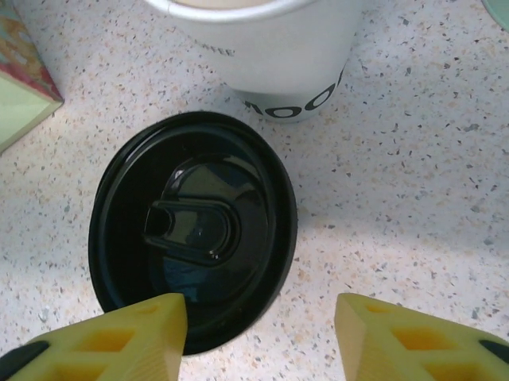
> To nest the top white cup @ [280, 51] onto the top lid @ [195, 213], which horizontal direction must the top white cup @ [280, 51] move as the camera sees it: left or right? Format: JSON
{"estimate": "left"}
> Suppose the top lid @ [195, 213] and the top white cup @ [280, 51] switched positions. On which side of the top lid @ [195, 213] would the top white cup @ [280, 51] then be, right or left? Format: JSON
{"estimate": "left"}
